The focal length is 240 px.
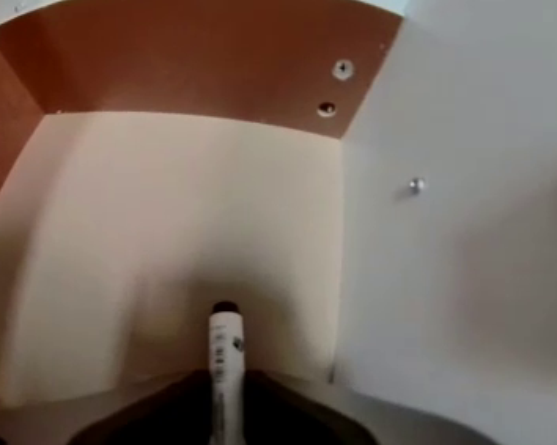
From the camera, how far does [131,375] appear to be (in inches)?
3.85

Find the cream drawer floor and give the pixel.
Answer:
[148,238]

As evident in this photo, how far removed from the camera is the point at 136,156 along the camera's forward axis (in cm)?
13.6

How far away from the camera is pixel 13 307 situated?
8.4cm

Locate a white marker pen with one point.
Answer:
(224,428)

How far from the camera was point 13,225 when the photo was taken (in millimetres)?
99

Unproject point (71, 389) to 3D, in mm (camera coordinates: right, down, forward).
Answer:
(-116, 95, 83)

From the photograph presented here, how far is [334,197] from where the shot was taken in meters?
0.158

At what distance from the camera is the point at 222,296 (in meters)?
0.121

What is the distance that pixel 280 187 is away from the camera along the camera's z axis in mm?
152

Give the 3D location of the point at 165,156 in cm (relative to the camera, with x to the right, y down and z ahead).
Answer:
(-7.1, -4.4, 14.1)

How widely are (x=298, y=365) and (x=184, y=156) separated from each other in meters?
0.144

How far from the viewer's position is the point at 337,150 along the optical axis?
17.1cm
